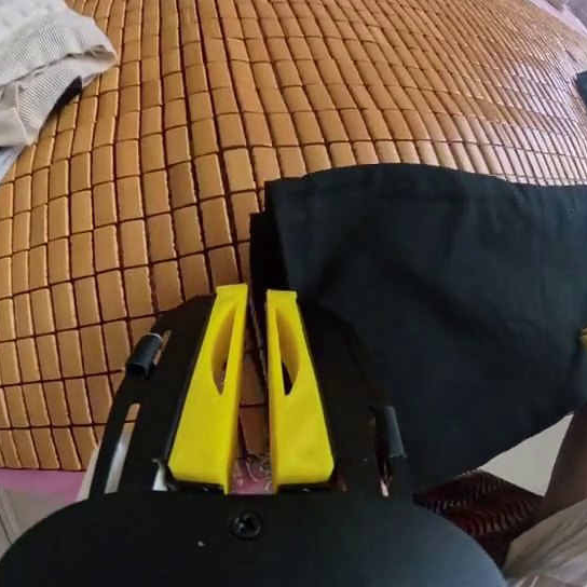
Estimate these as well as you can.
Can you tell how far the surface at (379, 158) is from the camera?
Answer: Approx. 270 mm
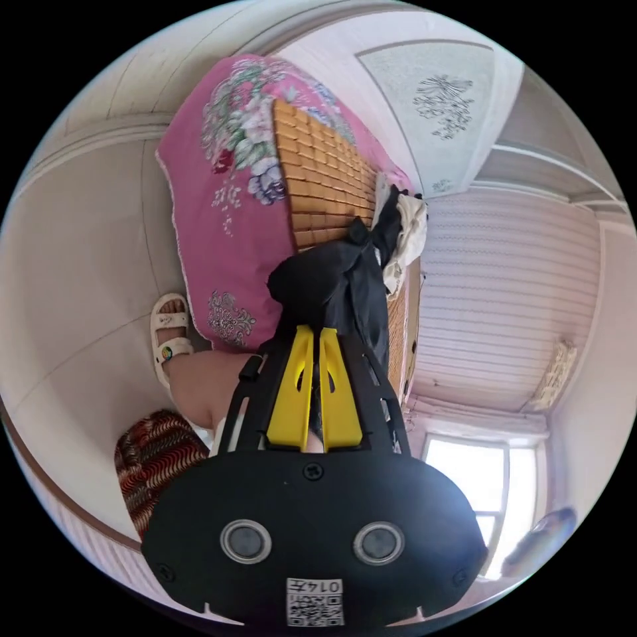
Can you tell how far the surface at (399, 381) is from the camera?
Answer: Approx. 1229 mm
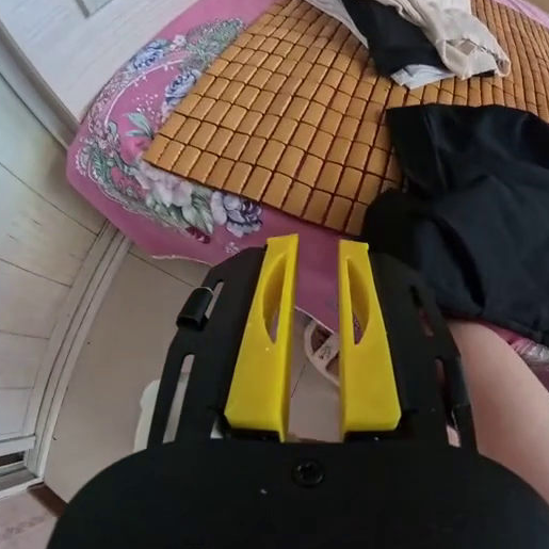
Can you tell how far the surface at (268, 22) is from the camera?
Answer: Approx. 415 mm
